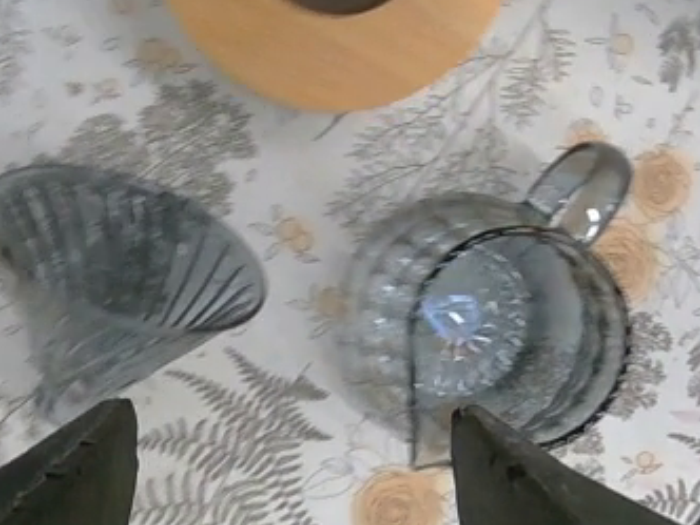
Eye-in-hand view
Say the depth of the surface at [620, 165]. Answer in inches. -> Somewhere near 11.7 inches.
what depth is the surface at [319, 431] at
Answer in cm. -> I'd estimate 36.2 centimetres.
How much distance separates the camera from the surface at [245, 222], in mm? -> It's roughly 359 millimetres from the lens.
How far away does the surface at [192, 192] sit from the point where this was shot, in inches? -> I'd estimate 14.0 inches.
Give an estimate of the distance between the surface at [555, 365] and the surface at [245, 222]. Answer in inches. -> 6.0 inches
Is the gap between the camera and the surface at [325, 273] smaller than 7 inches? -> No.
